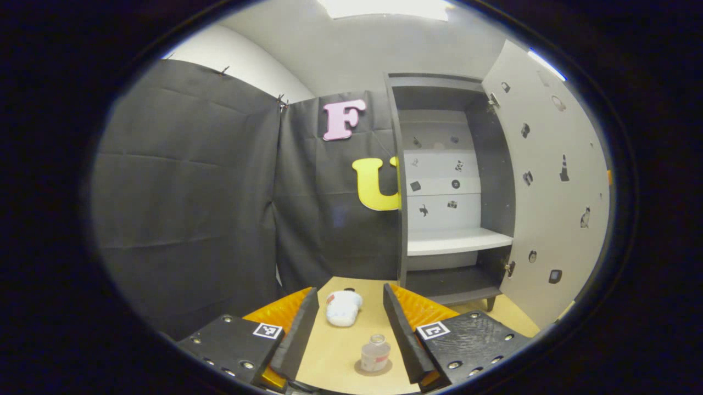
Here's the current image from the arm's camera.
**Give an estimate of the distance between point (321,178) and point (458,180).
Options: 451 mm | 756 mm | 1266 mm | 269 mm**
756 mm

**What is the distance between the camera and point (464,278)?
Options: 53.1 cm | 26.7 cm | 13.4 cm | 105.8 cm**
53.1 cm

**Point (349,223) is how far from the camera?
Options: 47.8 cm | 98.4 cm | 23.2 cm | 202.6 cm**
98.4 cm

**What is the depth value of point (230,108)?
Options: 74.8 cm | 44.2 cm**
74.8 cm

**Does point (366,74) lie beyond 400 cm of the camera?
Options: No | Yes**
No

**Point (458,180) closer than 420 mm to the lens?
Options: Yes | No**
No

